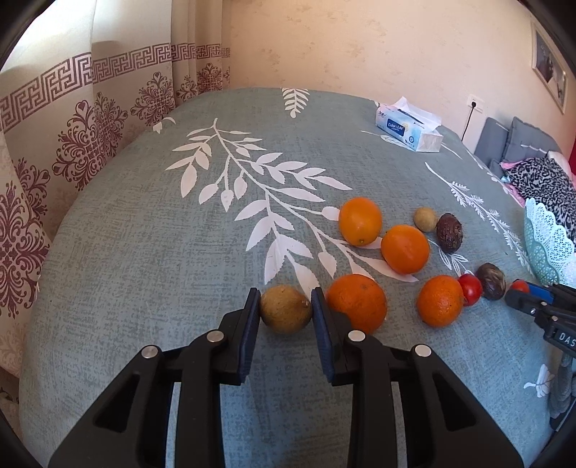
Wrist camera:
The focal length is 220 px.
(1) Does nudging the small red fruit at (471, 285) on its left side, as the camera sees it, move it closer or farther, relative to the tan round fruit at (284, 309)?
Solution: farther
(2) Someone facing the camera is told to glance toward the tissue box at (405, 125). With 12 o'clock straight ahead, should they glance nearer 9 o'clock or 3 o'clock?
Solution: 9 o'clock
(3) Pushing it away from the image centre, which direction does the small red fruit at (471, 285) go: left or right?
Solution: right
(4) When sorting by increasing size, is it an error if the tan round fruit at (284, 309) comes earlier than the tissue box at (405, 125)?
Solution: no
